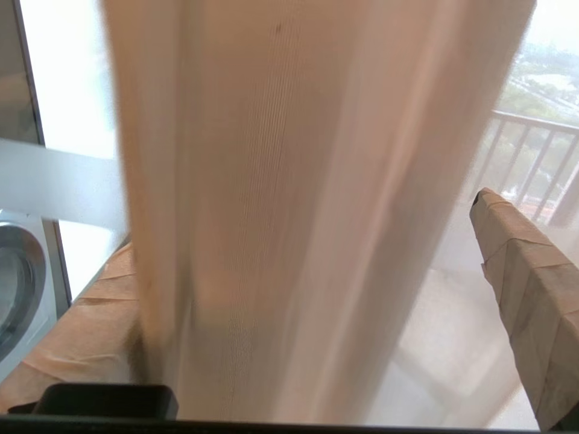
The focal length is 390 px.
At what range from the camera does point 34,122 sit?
1.24 meters

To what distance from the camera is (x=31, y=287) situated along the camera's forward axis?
1.34 meters

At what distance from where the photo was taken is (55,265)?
1468 mm

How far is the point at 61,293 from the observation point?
1.54 metres

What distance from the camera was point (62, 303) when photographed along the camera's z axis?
155.9cm

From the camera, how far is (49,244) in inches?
55.04

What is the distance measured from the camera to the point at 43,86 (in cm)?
124.4

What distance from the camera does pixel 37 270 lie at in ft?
4.42
